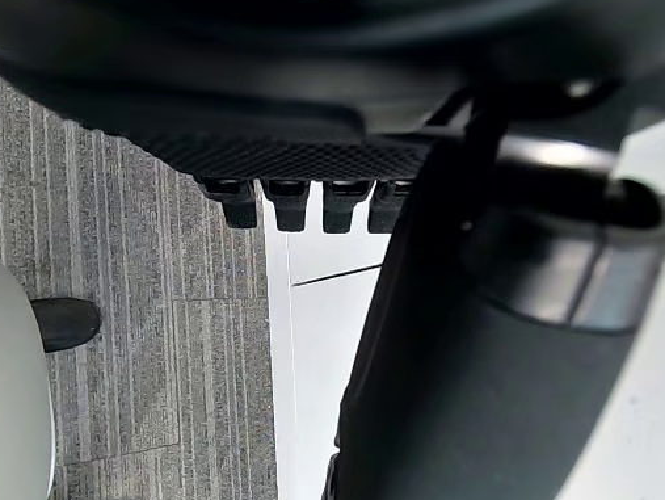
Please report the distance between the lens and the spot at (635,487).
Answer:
20.0 cm
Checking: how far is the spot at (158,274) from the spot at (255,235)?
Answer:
16.9 cm
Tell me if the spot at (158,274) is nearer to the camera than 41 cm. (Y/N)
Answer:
N
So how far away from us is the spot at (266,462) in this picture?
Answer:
61.2 cm
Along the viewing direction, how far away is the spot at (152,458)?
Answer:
53.4 cm
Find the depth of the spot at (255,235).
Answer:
66.7 cm
